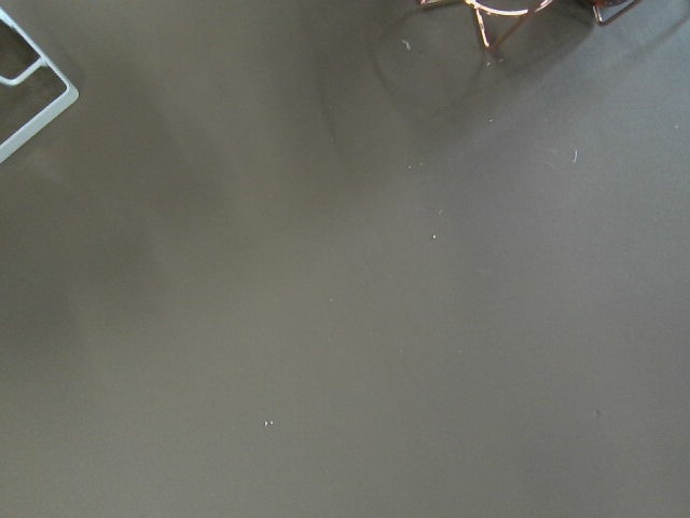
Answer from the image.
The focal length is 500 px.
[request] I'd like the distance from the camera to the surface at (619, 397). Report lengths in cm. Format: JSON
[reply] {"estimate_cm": 37.0}
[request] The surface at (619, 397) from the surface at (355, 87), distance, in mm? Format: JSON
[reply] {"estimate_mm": 297}
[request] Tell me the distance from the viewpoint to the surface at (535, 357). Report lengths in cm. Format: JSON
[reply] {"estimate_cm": 36.4}
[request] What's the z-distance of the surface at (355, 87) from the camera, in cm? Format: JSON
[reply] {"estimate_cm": 35.2}
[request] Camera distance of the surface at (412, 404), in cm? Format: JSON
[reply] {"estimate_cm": 35.5}
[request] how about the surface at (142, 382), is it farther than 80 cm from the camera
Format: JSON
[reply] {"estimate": false}
